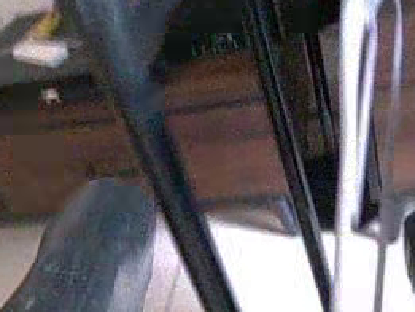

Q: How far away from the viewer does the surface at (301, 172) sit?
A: approx. 660 millimeters
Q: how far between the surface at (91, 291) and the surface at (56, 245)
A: approx. 10 millimeters
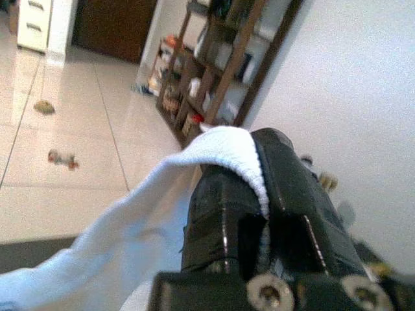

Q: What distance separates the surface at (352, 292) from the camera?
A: approx. 59 millimeters
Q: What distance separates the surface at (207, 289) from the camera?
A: approx. 59 millimeters
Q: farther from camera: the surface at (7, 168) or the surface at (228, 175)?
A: the surface at (7, 168)
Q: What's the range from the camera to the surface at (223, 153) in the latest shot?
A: approx. 65 millimeters
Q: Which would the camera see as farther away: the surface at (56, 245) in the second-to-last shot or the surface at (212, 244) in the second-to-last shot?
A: the surface at (212, 244) in the second-to-last shot
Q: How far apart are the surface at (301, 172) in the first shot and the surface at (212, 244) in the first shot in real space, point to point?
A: approx. 243 millimeters
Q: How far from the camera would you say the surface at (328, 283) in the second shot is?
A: approx. 60 millimeters
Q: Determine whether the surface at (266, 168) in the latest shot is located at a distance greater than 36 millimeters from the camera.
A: yes
